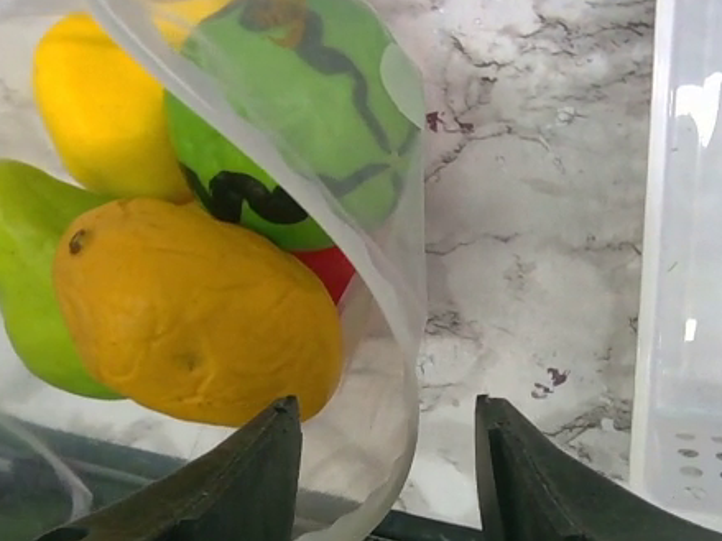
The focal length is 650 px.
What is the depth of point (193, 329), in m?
0.159
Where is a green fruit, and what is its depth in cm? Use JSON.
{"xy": [318, 92], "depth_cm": 16.9}
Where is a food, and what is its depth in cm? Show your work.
Position in the image: (193, 318)
Edges: (57, 258), (338, 378)
Size in the image = sqrt((338 - 57)**2 + (378 - 258)**2) = 306 px
Real size ~ 8.1 cm
Distance = focal length * real size / size in the image = 650 * 8.1 / 306 = 17.2 cm
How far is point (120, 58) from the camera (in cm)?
22.1
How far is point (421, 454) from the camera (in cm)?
34.9
